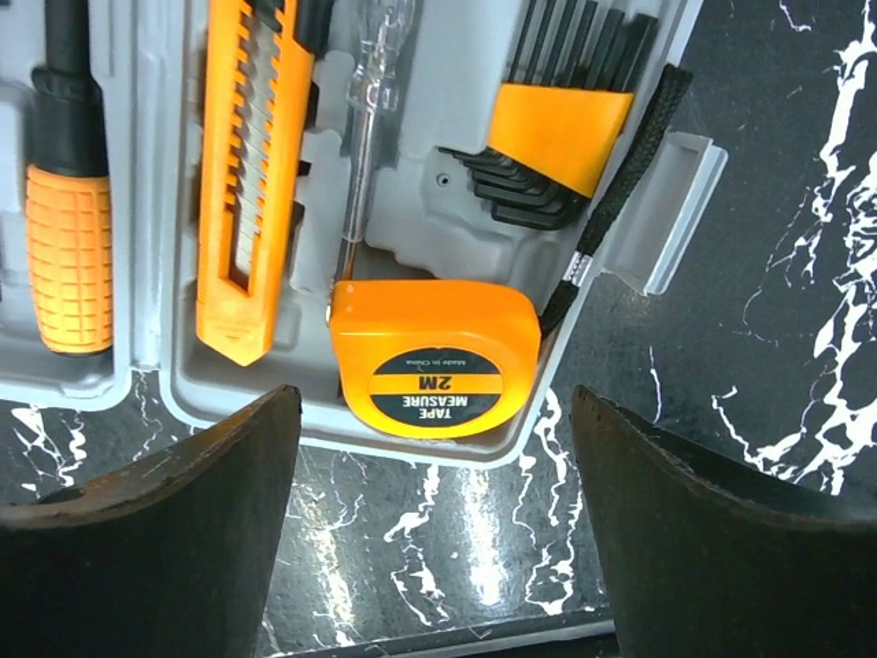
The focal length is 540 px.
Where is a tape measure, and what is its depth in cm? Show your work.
Location: (436, 355)
Edges: (339, 359), (536, 359)
Apparent size = 536 - 339 = 197 px
Physical size ≈ 5.6 cm
Depth = focal length × physical size / apparent size = 540 × 5.6 / 197 = 15.4 cm
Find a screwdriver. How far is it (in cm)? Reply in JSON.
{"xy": [69, 172], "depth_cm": 13.6}
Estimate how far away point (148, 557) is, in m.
0.070
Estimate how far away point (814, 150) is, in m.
0.173
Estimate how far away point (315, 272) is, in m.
0.159
